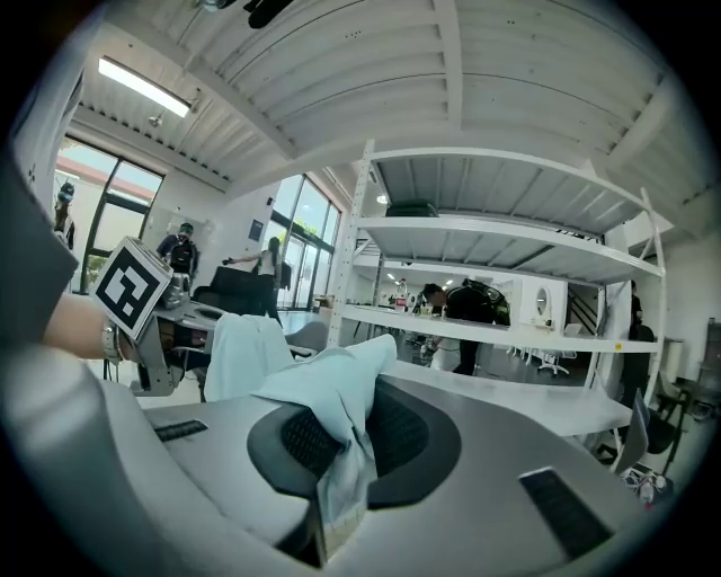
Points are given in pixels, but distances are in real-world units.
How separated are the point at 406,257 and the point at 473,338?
0.820 m

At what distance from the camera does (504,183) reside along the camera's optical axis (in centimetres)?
71.9

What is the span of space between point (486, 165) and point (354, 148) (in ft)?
4.599

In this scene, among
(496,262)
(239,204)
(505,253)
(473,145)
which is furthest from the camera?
(239,204)

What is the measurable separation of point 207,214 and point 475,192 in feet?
12.915

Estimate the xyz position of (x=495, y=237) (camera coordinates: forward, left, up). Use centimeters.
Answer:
(62.8, -59.7, 22.5)

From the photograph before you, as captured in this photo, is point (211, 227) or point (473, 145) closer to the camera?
point (473, 145)

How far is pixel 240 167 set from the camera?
2.158m

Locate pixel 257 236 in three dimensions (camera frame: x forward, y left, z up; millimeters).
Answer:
(3494, 2381, 1192)

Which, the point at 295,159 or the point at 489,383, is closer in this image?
the point at 489,383

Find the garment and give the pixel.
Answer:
[332,411]

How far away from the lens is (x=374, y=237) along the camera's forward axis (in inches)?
36.14

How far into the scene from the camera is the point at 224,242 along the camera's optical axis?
281.7 centimetres

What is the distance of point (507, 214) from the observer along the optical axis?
994 mm

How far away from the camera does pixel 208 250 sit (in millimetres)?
2546

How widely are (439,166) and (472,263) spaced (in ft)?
2.216

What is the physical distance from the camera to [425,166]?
0.791m

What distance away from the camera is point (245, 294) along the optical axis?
108.6 centimetres
